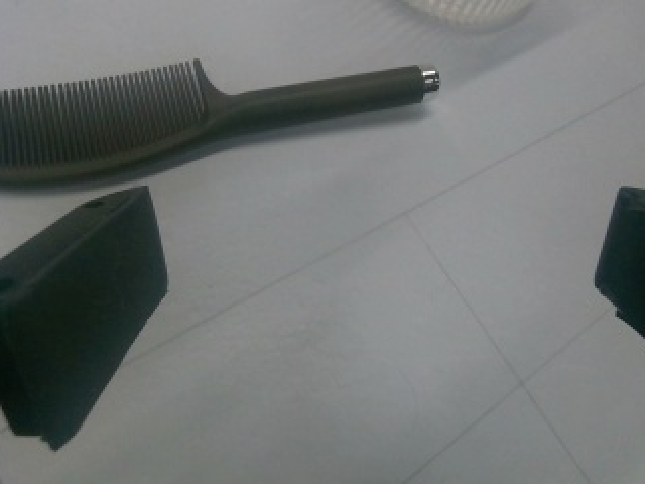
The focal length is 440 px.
Checking: how far is the small metal cap from my camera right now, in millimetres? A rough figure will do.
Answer:
around 217 millimetres
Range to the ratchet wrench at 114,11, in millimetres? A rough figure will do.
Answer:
no ratchet wrench in view
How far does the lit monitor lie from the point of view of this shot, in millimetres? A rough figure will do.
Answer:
no lit monitor in this image
Work out how far the spot at pixel 55,424 is from the dark plastic comb at 127,115. Report lengths in millimetres. A rough figure will do.
Answer:
around 166 millimetres
